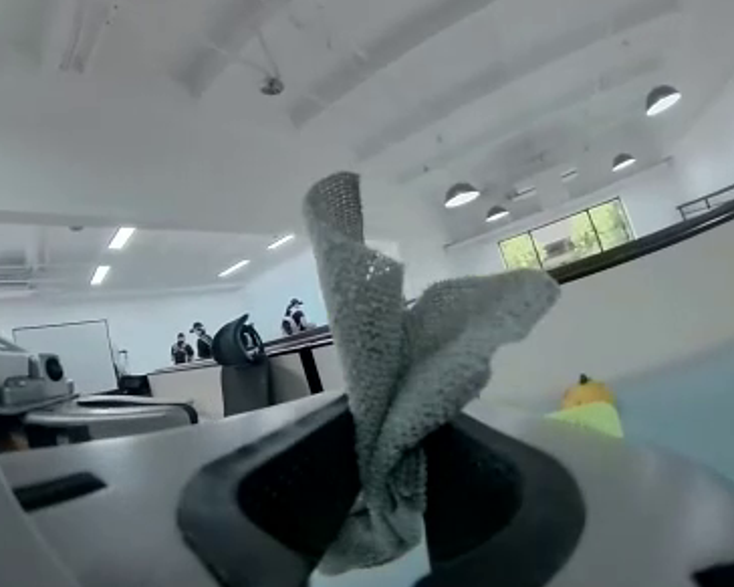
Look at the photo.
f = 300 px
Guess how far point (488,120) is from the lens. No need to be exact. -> 4.1 meters
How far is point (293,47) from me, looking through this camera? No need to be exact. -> 2.3 meters
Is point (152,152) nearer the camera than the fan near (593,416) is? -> No
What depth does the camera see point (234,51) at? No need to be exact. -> 2.1 meters
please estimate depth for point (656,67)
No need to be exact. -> 2.9 meters
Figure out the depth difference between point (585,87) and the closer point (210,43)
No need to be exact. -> 1.6 meters
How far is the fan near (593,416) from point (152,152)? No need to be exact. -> 3.4 meters
